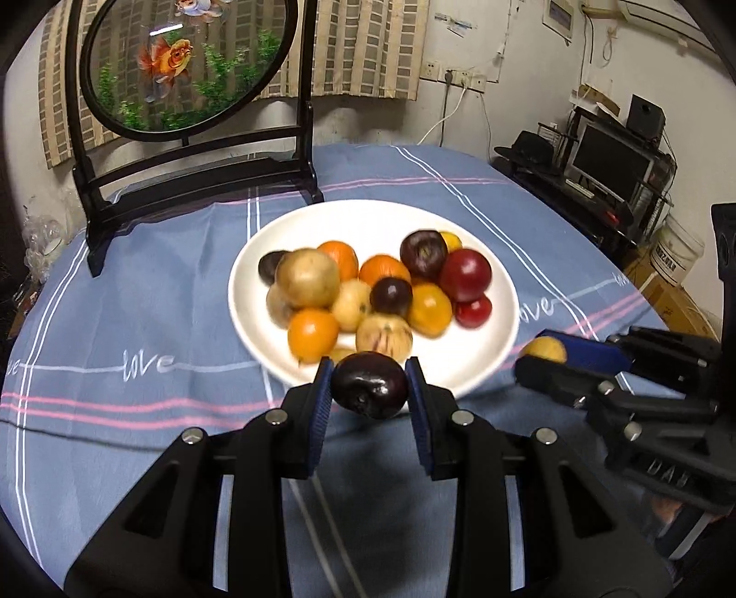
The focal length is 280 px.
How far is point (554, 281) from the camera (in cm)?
29.3
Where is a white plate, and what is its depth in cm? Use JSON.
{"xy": [258, 272], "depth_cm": 24.3}
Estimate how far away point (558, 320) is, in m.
0.252
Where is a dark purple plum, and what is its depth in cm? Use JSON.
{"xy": [370, 390], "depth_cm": 10.2}
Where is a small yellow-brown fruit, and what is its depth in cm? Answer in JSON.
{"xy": [544, 350], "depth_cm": 11.7}
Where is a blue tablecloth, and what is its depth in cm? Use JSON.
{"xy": [138, 304], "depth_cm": 21.7}
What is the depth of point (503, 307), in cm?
23.3
